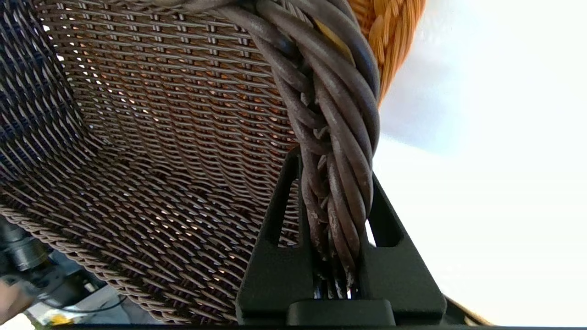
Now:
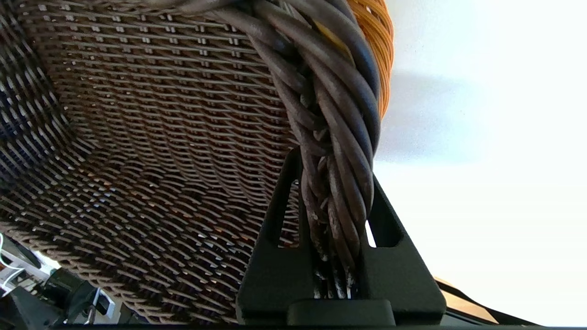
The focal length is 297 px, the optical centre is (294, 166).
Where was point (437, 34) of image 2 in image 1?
[460, 26]
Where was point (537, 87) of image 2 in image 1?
[533, 98]
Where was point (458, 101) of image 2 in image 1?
[461, 94]
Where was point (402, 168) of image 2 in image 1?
[394, 147]
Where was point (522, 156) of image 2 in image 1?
[502, 160]
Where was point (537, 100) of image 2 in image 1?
[530, 110]
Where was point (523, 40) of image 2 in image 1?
[533, 50]
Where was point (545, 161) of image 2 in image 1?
[520, 169]
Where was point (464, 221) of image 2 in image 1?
[435, 210]
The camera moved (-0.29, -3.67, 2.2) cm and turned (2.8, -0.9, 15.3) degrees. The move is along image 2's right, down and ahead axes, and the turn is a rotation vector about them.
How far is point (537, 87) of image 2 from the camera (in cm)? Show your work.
Match in image 1: (533, 98)
Lens distortion: small
Without the rotation = (533, 98) rotated by (-2.8, 0.9, -15.3) degrees = (512, 51)
Disparity in y = 51 - 87 = -36 px
Pixels from centre = 51 - 166 = -115 px
Depth = (focal length × move down - pixels from centre × move ahead) / disparity = (297 × (-3.67) - (-115) × 2.2) / (-36) = (-1089.99 - (-253)) / (-36) = -836.99 / (-36) = 23.2 cm
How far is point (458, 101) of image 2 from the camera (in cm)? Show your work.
Match in image 1: (461, 94)
Lens distortion: small
Without the rotation = (461, 94) rotated by (-2.8, 0.9, -15.3) degrees = (442, 67)
Disparity in y = 67 - 101 = -34 px
Pixels from centre = 67 - 166 = -99 px
Depth = (focal length × move down - pixels from centre × move ahead) / disparity = (297 × (-3.67) - (-99) × 2.2) / (-34) = (-1089.99 - (-217.8)) / (-34) = -872.19 / (-34) = 25.7 cm
